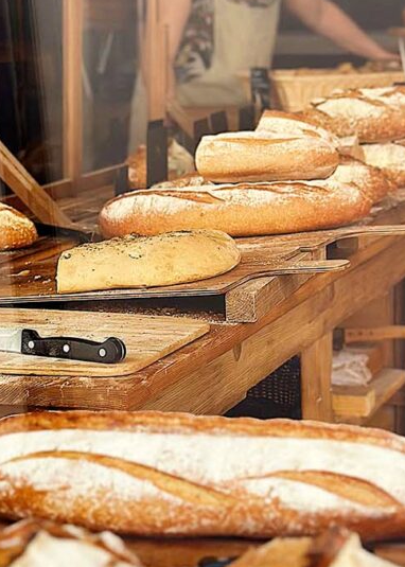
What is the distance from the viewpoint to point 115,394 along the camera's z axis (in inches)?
54.5

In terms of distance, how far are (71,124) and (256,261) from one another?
1.10 meters

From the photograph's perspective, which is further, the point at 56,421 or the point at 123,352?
the point at 123,352

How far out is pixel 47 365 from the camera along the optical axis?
144cm

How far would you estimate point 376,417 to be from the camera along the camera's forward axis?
10.9 ft

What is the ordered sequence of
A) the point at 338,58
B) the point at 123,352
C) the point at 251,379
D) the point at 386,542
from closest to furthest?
1. the point at 386,542
2. the point at 123,352
3. the point at 251,379
4. the point at 338,58

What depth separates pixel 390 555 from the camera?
0.89m

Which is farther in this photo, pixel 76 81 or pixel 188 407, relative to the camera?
pixel 76 81

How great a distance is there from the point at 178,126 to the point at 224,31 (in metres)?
1.61

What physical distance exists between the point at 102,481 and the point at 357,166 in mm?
1558

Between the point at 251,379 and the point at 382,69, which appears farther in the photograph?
the point at 382,69

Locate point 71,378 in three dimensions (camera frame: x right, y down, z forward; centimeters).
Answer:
(-13, 9, 141)

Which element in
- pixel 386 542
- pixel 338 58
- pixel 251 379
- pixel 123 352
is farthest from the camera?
pixel 338 58

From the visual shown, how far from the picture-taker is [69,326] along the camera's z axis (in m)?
1.61

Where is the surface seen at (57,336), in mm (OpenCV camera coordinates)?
(-152, 55, 1484)

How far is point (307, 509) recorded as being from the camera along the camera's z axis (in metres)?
0.94

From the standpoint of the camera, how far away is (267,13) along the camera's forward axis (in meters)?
5.03

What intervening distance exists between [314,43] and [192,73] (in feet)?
2.90

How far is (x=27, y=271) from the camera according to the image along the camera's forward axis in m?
1.94

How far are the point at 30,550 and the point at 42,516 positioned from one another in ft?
0.69

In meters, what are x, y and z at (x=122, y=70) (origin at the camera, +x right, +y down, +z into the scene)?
(-0.34, -0.91, 5.94)

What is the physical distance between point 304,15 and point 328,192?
10.1 ft

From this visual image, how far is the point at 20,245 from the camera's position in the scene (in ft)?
7.06
